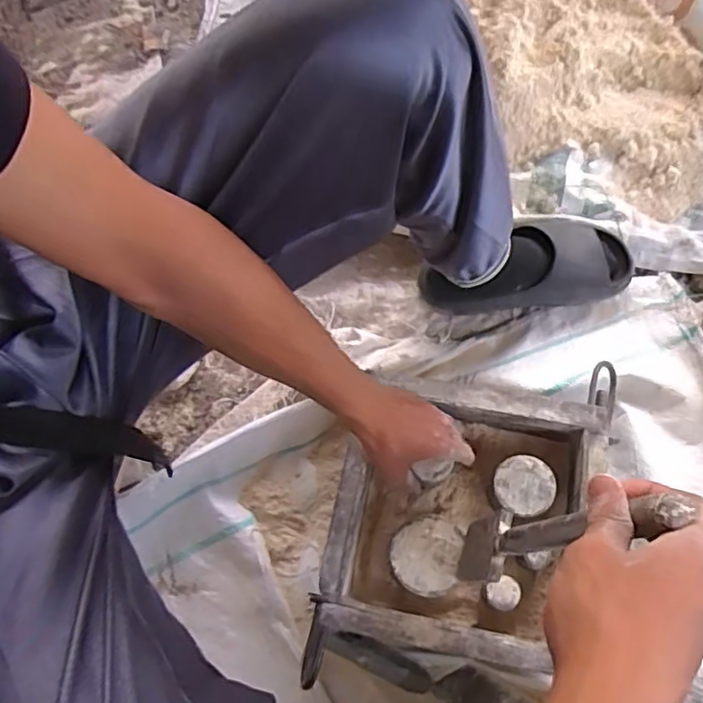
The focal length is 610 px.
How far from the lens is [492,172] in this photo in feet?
1.514

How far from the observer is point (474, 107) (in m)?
0.398

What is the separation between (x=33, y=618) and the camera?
0.986 feet

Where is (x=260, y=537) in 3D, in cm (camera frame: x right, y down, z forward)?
(-10.1, 20.7, 66.8)

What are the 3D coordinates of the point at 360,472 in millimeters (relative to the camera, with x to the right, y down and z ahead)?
(9, 117, 580)

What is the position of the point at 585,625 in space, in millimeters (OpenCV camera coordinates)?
(90, 105, 223)

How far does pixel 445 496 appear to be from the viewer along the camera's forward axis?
611 mm

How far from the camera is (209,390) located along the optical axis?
0.748 metres

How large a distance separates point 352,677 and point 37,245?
532 mm

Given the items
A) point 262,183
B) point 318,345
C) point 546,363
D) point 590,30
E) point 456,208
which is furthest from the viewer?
point 590,30

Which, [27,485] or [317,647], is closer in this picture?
[27,485]

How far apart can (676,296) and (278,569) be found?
0.579 meters

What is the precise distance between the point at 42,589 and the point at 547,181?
0.732m

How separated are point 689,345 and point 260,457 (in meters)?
0.520

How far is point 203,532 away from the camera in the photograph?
0.666 m

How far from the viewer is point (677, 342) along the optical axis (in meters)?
0.715

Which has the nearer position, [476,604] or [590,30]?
[476,604]

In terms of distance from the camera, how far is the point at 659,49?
0.859 metres

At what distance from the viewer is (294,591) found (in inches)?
25.85

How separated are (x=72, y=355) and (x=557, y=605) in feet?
1.049

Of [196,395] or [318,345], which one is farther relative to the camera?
[196,395]

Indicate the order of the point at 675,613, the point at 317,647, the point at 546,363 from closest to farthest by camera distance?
the point at 675,613, the point at 317,647, the point at 546,363

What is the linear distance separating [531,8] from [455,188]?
53.9 cm
